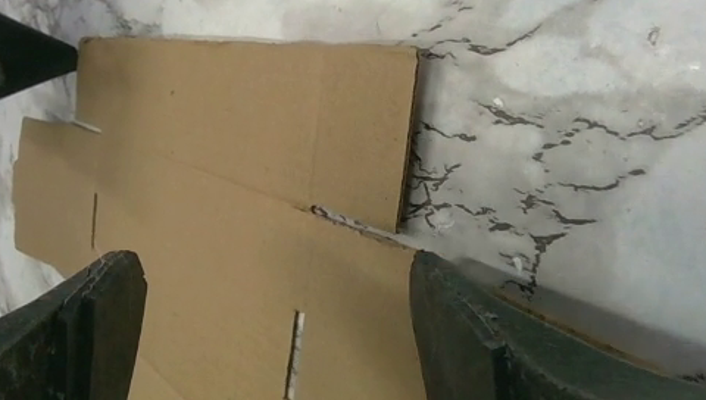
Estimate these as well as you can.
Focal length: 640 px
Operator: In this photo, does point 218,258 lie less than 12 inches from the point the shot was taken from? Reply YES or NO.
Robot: YES
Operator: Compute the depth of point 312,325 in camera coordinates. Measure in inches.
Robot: 7.4 inches
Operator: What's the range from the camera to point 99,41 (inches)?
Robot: 12.4 inches
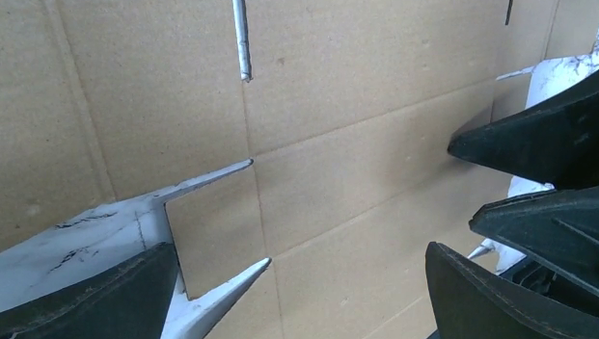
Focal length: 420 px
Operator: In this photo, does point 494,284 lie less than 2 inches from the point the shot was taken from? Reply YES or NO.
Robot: NO
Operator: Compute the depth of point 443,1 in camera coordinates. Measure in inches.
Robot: 8.0 inches
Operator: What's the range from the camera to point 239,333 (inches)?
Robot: 7.3 inches
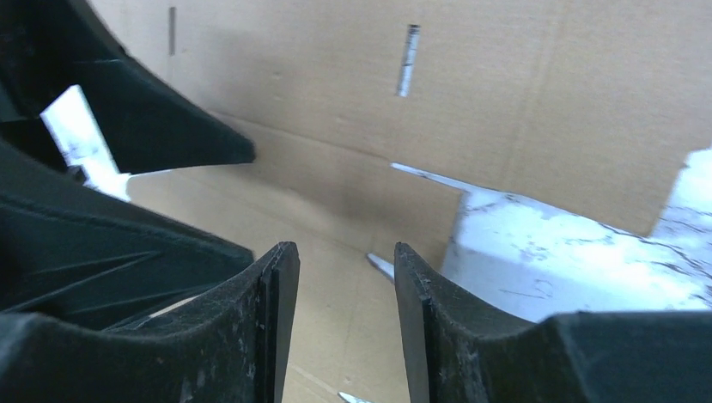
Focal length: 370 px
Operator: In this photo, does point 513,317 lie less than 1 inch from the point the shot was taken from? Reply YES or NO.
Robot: NO
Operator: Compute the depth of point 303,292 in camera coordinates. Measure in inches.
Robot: 8.7 inches
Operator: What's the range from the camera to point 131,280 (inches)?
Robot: 5.1 inches
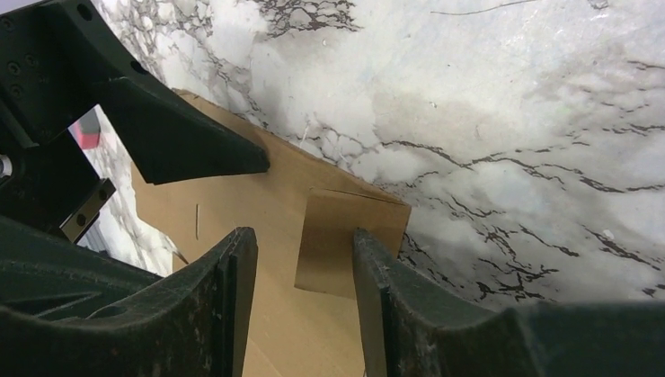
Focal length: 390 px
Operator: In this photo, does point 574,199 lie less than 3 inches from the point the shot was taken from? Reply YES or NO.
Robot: NO
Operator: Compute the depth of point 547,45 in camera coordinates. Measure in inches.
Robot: 4.2 inches
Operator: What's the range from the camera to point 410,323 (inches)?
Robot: 2.6 inches
